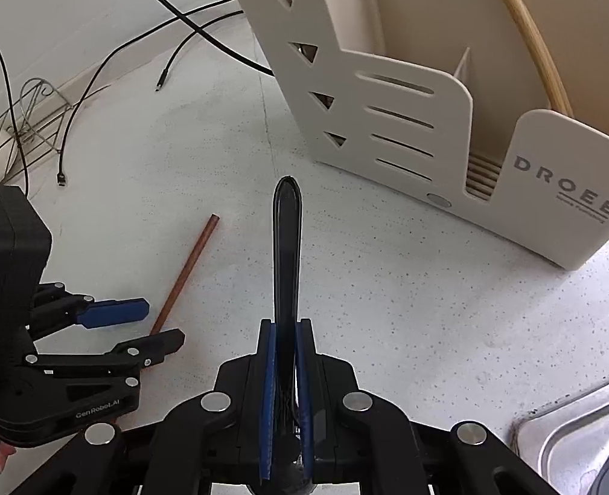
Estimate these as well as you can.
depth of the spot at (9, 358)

From the lens, the spot at (9, 358) is about 12.2 cm away.

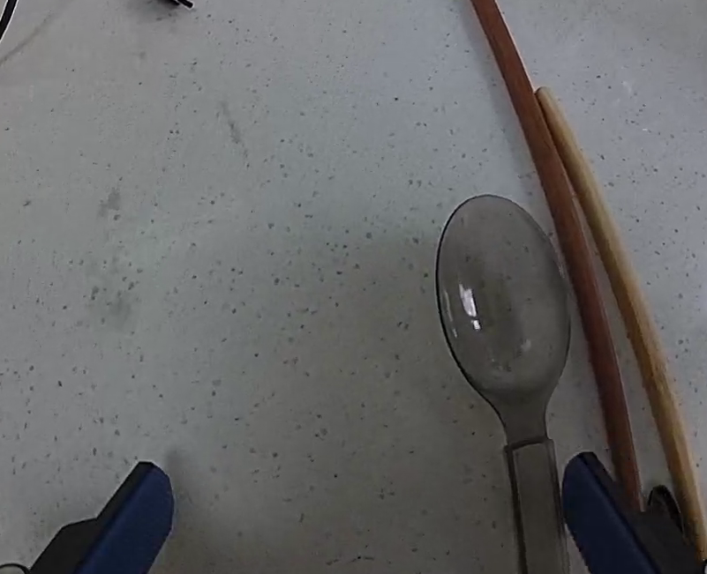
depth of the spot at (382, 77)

From the lens, the spot at (382, 77) is about 16.2 cm away.

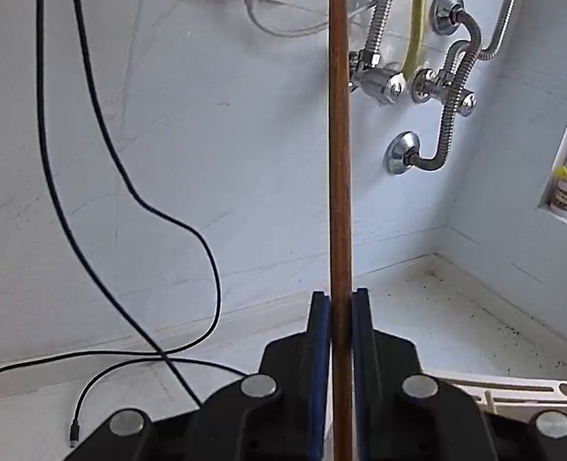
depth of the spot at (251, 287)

From the lens, the spot at (251, 287) is about 52.9 cm away.

